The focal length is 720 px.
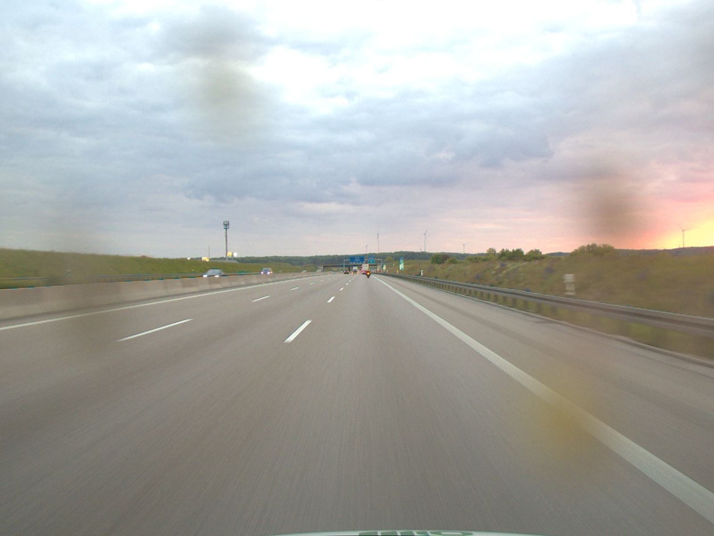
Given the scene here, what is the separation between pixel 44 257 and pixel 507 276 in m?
56.5

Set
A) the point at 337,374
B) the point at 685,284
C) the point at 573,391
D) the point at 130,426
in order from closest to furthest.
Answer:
the point at 130,426, the point at 573,391, the point at 337,374, the point at 685,284

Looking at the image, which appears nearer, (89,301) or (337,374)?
(337,374)

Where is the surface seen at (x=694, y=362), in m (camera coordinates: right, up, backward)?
(5.59, -1.50, -11.81)

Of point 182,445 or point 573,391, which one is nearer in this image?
point 182,445

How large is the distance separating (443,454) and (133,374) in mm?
5938

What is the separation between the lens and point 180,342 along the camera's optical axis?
48.8 ft

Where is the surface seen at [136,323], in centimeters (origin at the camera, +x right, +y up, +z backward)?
(-603, -144, -1991)

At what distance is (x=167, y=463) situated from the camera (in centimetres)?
564

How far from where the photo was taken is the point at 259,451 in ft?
19.9

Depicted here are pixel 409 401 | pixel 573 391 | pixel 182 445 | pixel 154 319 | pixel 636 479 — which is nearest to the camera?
pixel 636 479

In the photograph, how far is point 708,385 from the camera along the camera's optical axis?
953 centimetres

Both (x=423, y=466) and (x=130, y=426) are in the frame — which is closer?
(x=423, y=466)

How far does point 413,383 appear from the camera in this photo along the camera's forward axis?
963cm

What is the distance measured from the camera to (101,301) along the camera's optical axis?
2744cm

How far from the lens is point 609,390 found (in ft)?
29.9

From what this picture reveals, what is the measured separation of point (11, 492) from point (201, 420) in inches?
95.2

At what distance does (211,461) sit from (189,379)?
4.20 meters

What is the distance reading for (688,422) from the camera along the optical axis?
7.18 m

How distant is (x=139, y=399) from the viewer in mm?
8518

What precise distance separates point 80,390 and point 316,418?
363 centimetres

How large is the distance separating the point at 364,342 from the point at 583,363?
485cm

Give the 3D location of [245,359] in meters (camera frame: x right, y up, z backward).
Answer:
(-1.87, -1.47, -12.17)
